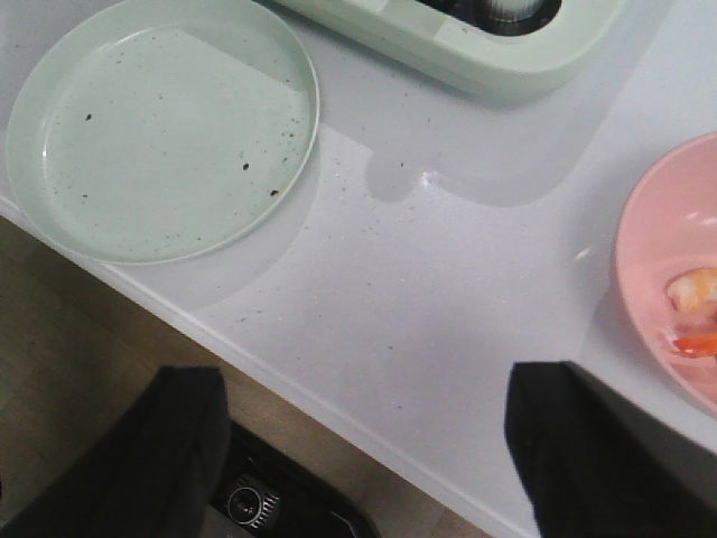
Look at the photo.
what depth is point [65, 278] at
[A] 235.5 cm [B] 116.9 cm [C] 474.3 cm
[B]
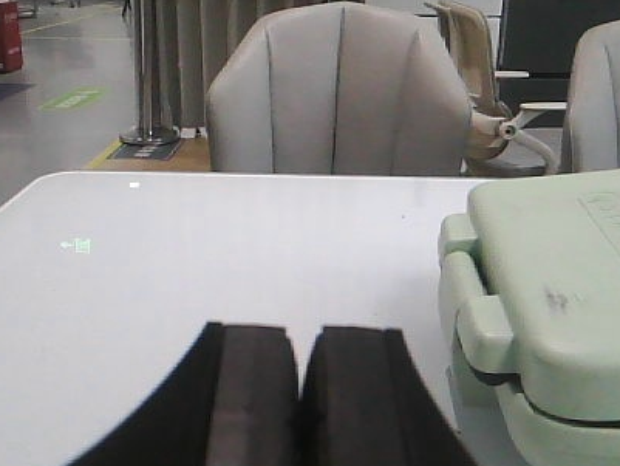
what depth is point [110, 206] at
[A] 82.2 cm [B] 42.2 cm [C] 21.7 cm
[A]
